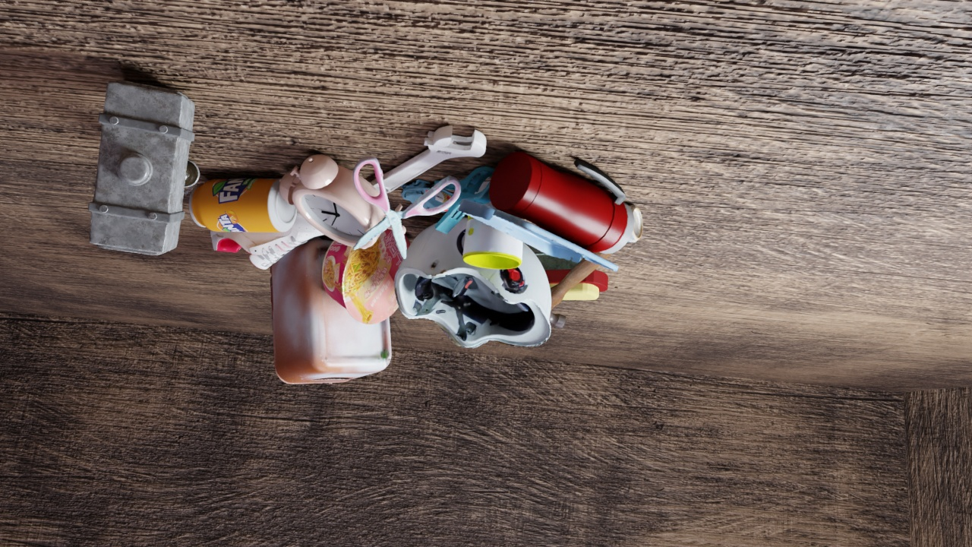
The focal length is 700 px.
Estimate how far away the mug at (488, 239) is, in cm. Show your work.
Edge pixels: (462, 243), (523, 243)
Actual span across the line of sight ≈ 8.6 cm
Span in the image = 523 − 462 = 61 px
Distance = focal length × actual span / span in the image = 700 × 8.6 / 61 = 98.7 cm
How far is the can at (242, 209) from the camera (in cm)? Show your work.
Edge pixels: (189, 208), (295, 208)
Actual span across the line of sight ≈ 15.7 cm
Span in the image = 295 − 189 = 106 px
Distance = focal length × actual span / span in the image = 700 × 15.7 / 106 = 103.7 cm
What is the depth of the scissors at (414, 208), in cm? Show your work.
Edge pixels: (354, 187), (460, 187)
Actual span across the line of sight ≈ 13.9 cm
Span in the image = 460 − 354 = 106 px
Distance = focal length × actual span / span in the image = 700 × 13.9 / 106 = 91.8 cm
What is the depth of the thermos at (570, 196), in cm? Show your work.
Edge pixels: (493, 171), (633, 234)
Actual span across the line of sight ≈ 19.9 cm
Span in the image = √((633 − 493)² + (234 − 171)²) = 154 px
Distance = focal length × actual span / span in the image = 700 × 19.9 / 154 = 90.5 cm
